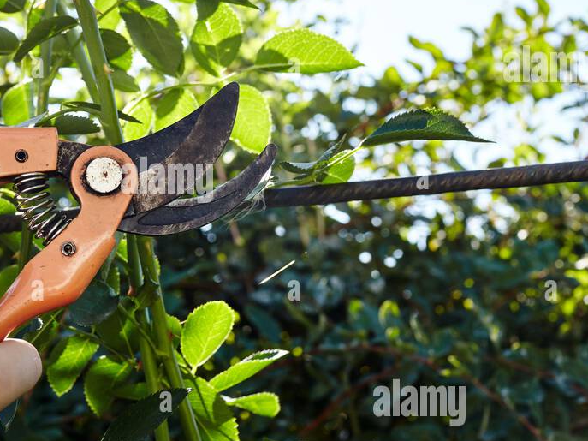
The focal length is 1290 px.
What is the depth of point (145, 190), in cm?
42.0
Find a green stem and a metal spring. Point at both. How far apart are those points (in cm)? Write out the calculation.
Green stem: at (163, 428), depth ≈ 49.2 cm
Metal spring: at (39, 206), depth ≈ 42.8 cm
Difference in the image plane ≈ 9.3 cm
Depth difference = 49.2 - 42.8 = 6.4 cm
Total distance = √(difference in the image plane² + depth difference²) = √(9.3² + 6.4²) = 11.3 cm
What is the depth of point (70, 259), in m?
0.409
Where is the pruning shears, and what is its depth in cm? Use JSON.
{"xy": [101, 198], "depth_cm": 41.5}
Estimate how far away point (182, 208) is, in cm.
42.2
